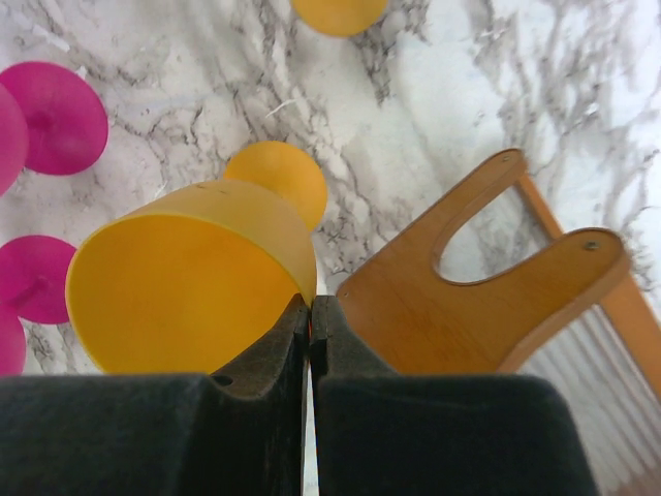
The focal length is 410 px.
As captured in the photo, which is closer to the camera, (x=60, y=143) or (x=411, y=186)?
(x=60, y=143)

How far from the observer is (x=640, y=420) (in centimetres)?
48.2

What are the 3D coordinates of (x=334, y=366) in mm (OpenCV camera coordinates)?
(0, 23, 82)

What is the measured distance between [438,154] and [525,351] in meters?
0.192

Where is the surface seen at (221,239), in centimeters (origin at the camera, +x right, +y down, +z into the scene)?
(-5.0, -0.5, 18.5)

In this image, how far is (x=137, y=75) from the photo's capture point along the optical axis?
0.278 meters

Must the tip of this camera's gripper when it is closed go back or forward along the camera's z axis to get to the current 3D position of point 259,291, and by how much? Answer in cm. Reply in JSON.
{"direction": "forward", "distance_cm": 4.2}

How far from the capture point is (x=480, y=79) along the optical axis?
31.8 centimetres

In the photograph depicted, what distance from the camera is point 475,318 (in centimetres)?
21.7

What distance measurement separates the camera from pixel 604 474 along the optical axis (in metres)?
0.497

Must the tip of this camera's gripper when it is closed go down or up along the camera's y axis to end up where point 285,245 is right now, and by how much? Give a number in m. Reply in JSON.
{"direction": "up", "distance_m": 0.020}

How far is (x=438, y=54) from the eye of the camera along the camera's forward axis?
307mm

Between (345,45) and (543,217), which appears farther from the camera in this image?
(543,217)

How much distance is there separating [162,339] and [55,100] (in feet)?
0.683

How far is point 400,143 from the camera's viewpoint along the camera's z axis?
0.325m

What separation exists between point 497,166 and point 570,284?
15.5cm

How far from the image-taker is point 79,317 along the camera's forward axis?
138 millimetres

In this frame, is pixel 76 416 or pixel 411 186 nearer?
pixel 76 416

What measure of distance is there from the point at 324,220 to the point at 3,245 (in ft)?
0.794

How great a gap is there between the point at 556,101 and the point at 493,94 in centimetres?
5.8

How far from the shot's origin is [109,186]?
0.981ft

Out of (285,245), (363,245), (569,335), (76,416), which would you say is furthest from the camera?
(569,335)

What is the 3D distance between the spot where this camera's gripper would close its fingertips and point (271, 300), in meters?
0.047

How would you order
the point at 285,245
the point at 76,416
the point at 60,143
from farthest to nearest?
the point at 60,143
the point at 285,245
the point at 76,416

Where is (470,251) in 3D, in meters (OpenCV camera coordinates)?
(0.125, 0.002, 0.367)

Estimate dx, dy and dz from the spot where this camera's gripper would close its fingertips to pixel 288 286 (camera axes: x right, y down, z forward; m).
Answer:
(-0.013, -0.001, 0.040)

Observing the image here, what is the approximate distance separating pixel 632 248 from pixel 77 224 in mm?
498
